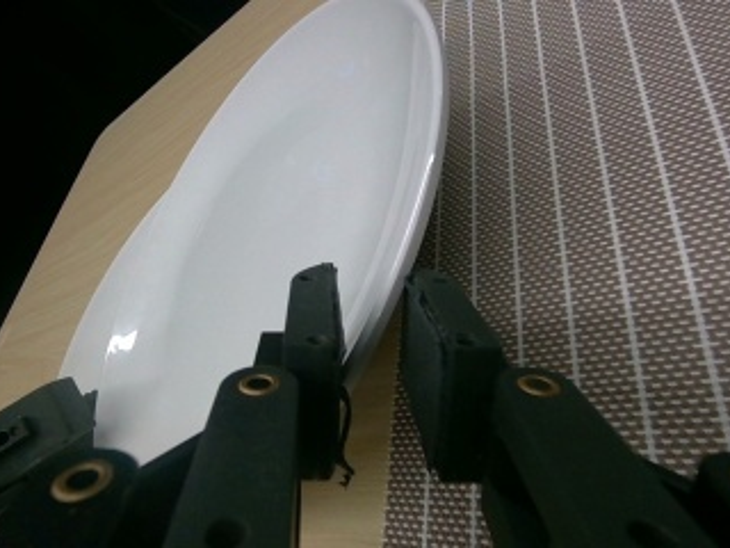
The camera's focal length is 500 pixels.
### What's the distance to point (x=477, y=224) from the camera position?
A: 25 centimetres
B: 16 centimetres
B

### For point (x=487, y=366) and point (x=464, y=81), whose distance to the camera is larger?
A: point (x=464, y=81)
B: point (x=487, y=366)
A

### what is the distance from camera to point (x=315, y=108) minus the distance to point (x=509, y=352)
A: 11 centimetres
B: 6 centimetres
B

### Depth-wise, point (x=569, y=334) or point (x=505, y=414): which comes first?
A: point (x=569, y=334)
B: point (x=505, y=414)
B

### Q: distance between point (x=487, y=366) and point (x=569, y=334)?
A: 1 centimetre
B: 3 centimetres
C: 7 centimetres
C

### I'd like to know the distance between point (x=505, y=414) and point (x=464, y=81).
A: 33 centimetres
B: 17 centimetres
B

